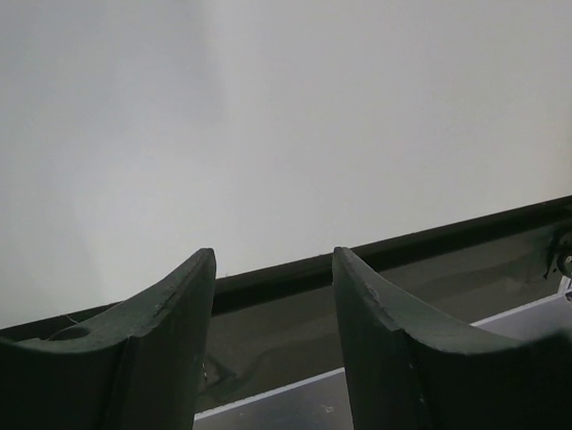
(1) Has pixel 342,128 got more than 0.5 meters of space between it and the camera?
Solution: No.
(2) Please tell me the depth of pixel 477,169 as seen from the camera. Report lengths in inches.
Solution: 15.0 inches.
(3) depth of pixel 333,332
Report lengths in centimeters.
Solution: 41.3 centimeters.
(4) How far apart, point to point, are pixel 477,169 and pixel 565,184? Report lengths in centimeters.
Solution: 13.6 centimeters.
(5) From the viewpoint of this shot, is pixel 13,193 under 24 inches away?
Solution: Yes.
